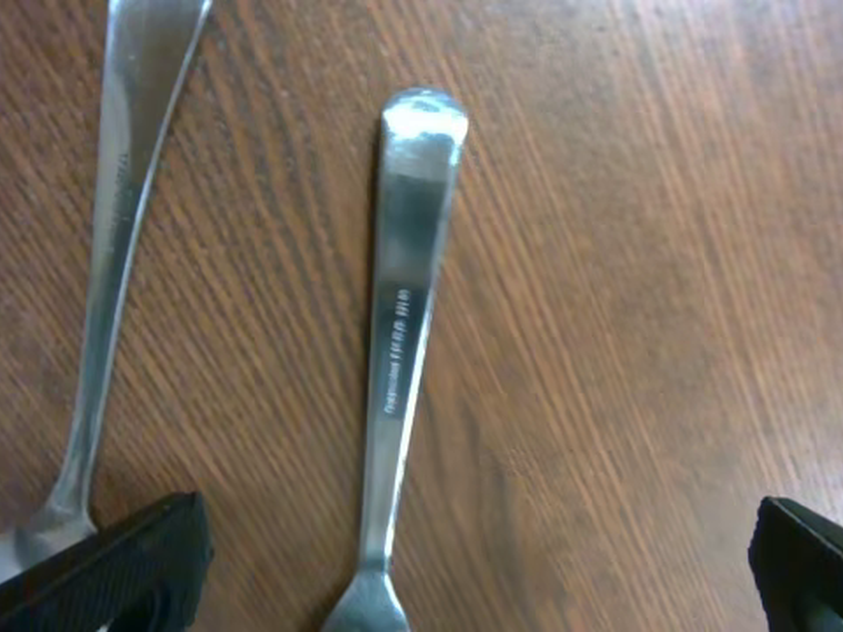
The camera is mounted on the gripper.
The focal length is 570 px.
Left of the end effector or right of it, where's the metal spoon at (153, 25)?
Left.
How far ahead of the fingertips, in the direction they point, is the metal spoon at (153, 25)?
It's 6.6 cm.
